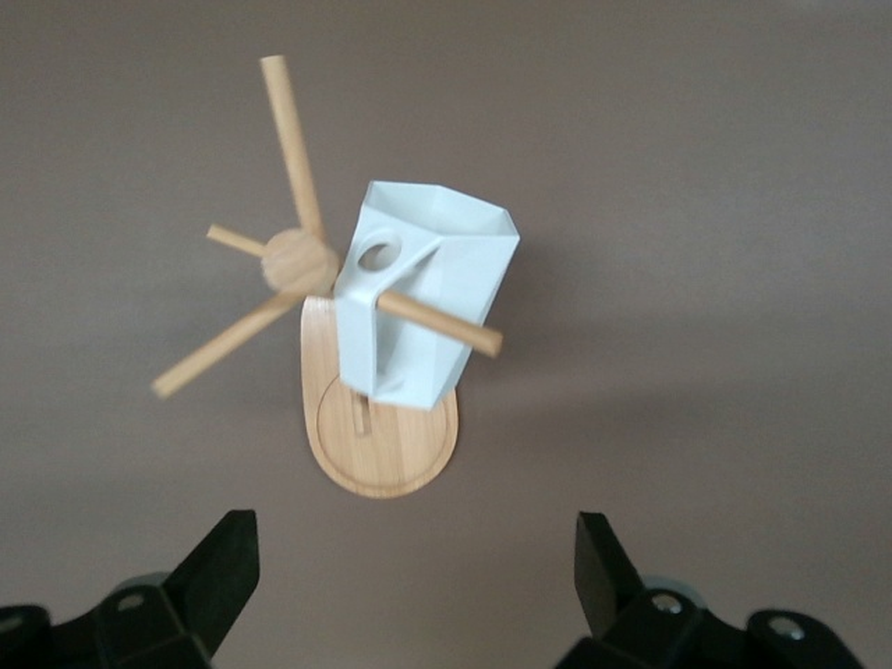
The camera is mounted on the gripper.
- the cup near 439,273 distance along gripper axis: 8.3 cm
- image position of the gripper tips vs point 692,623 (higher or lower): higher
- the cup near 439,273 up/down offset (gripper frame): up 8.5 cm
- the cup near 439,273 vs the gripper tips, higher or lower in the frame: higher
